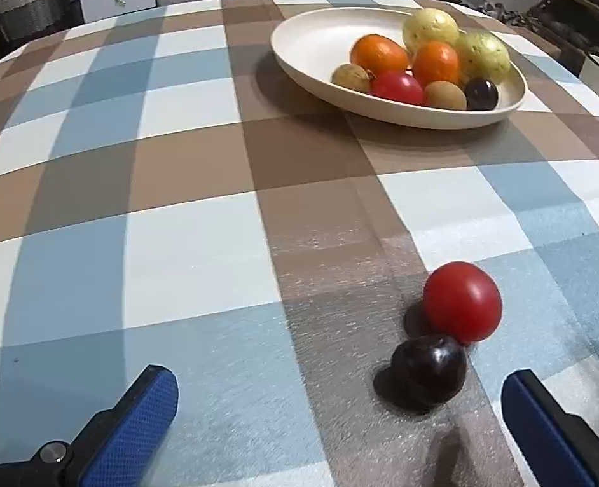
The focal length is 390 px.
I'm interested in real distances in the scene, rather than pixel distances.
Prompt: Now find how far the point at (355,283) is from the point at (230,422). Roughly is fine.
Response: Approximately 8 cm.

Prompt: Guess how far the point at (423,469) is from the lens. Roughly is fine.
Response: Approximately 11 cm.

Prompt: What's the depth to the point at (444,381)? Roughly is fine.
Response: Approximately 12 cm.

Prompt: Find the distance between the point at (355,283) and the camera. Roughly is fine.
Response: Approximately 16 cm.

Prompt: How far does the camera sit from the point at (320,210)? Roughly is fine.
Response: Approximately 19 cm.

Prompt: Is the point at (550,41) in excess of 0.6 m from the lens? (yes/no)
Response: Yes.

